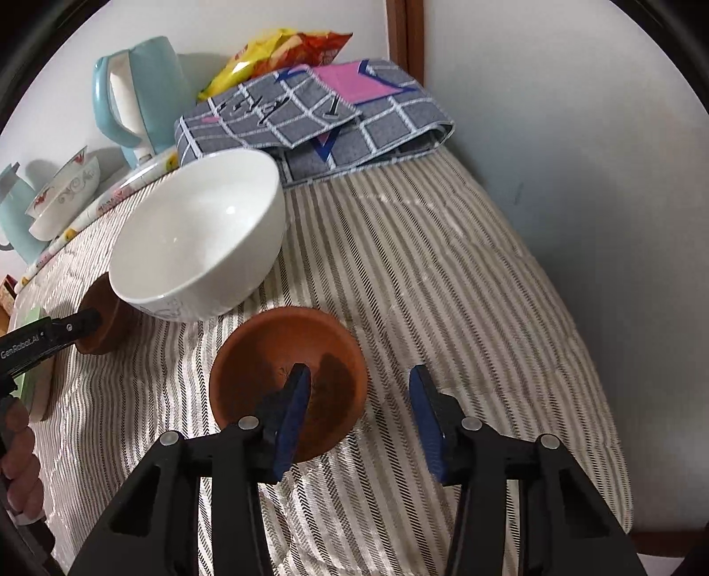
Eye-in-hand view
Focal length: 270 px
**Next: the terracotta bowl @ (284,336) or point (216,137), which is closer to the camera?**
the terracotta bowl @ (284,336)

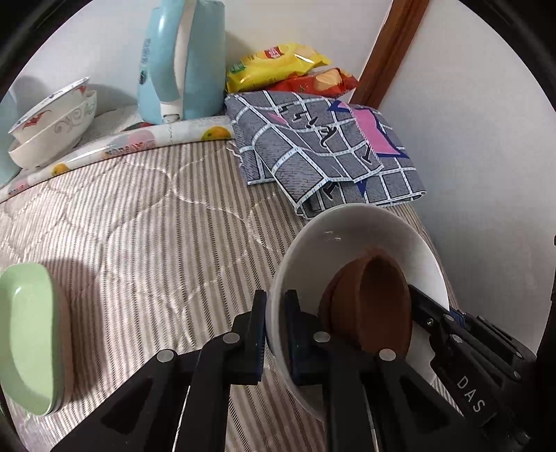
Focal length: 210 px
**Next: the folded grey checked cloth @ (323,146) or the white bowl @ (350,236), which is closer to the camera?**
the white bowl

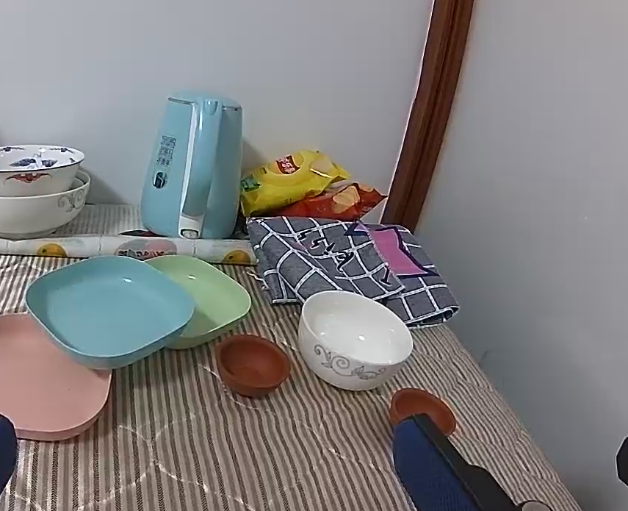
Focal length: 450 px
**Next: the blue kettle @ (192,167) or the blue plate @ (108,310), which is closer to the camera?**
the blue plate

